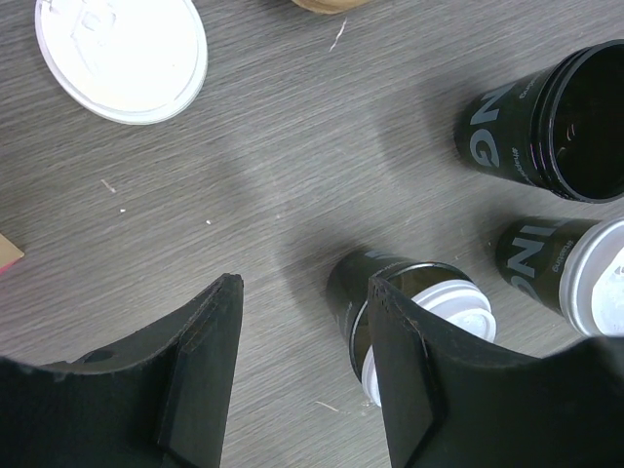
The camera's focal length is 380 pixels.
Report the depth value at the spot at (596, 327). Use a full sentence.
The distance between the lens and the spot at (596, 327) is 250 millimetres.
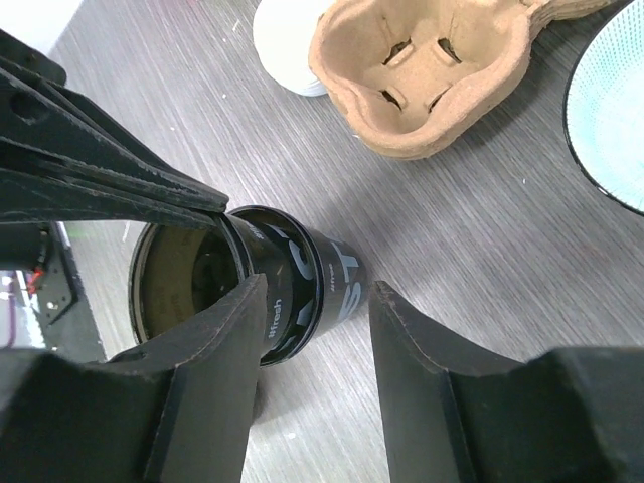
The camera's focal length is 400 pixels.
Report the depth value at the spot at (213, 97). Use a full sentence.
The distance between the lens and the spot at (213, 97) is 378 millimetres.
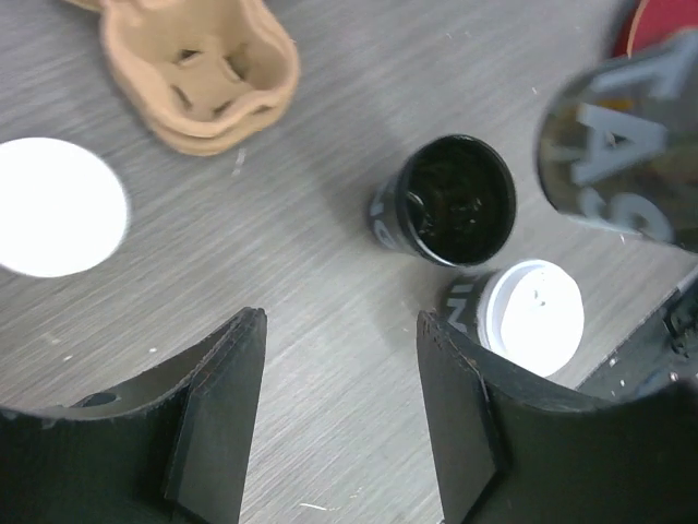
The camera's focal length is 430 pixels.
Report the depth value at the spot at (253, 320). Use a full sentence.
The distance between the lens and the spot at (253, 320) is 128 millimetres.
